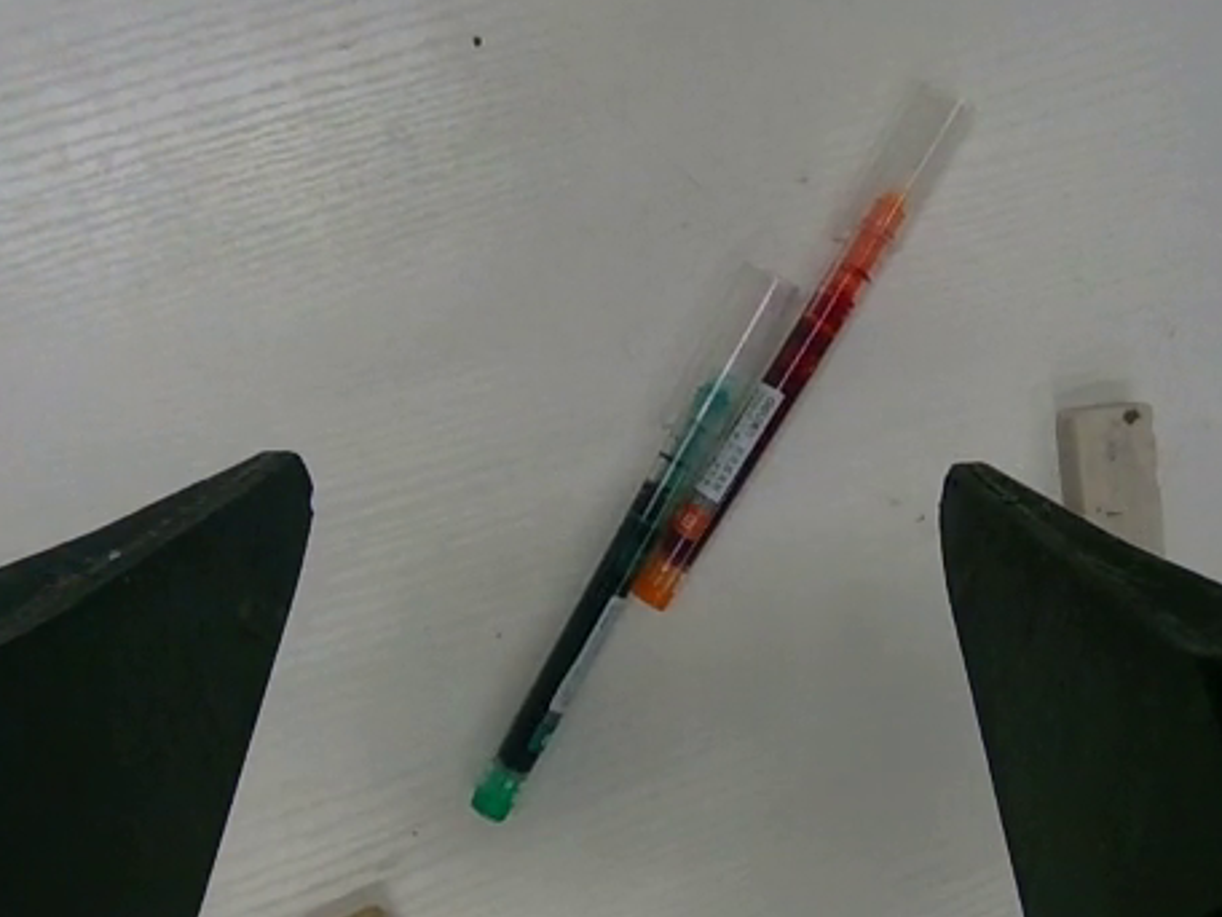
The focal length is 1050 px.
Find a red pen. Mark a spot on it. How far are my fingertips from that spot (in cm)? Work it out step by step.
Where the fingertips would meet: at (618, 478), depth ≈ 14.9 cm
Red pen: at (931, 127), depth ≈ 25.7 cm
Ahead = object depth − fingertip depth = 25.7 − 14.9 = 10.8 cm
Right of the fingertips ≈ 7.3 cm
Down from the fingertips ≈ -7.4 cm
Distance = √(ahead² + right² + down²) = √(10.8² + 7.3² + (-7.4)²) = 15.0 cm
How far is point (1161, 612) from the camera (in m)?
0.089
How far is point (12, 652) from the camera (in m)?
0.083
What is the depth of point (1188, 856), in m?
0.080
